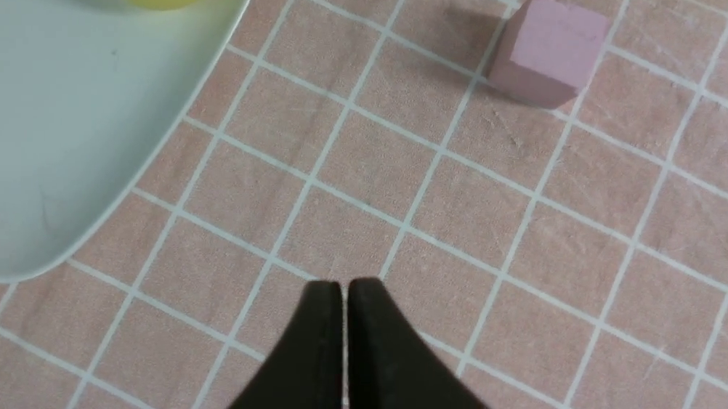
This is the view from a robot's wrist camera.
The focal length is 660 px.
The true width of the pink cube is 0.042 m.
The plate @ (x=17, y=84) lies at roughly 0.312 m from the camera.
